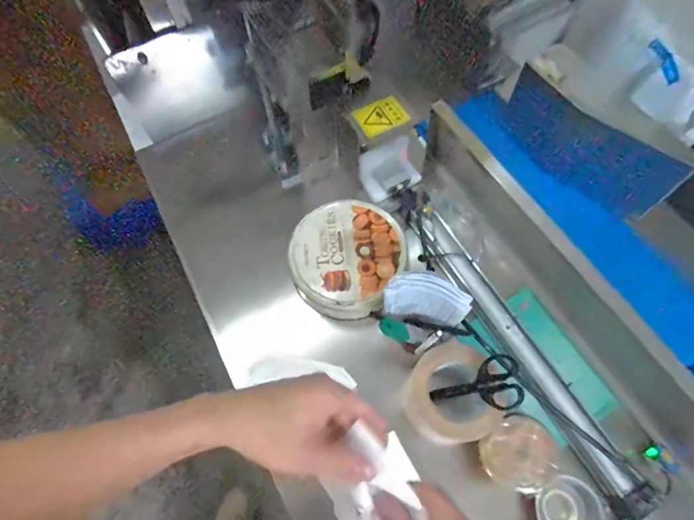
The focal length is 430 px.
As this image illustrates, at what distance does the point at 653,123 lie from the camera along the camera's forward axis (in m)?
1.363

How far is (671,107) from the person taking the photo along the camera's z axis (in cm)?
132.2

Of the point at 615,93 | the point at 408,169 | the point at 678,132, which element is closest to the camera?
the point at 408,169

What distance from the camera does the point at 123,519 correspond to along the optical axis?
0.323m

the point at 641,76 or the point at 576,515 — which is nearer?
the point at 576,515

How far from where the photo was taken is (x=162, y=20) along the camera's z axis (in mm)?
701

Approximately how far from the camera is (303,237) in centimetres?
67.9

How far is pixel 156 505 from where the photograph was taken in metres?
0.335

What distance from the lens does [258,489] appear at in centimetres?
36.1

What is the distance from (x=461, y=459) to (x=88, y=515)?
47.9 cm

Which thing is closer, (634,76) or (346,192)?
(346,192)

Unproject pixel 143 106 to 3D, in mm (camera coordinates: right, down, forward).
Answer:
(-408, -308, 856)

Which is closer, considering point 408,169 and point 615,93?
point 408,169

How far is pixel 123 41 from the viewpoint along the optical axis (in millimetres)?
650

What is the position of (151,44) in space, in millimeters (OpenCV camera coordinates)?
(-335, -370, 733)

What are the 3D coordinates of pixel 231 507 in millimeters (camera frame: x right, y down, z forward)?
(-96, 205, 354)

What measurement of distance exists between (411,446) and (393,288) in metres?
0.275

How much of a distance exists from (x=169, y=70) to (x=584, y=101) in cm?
139.3

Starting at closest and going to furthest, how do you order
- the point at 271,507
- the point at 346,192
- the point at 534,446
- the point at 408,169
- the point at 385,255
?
the point at 271,507
the point at 534,446
the point at 385,255
the point at 408,169
the point at 346,192

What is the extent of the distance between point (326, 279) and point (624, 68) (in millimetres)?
1398

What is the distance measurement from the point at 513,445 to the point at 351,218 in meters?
0.398

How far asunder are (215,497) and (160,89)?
2.484ft

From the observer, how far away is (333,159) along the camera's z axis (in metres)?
0.828
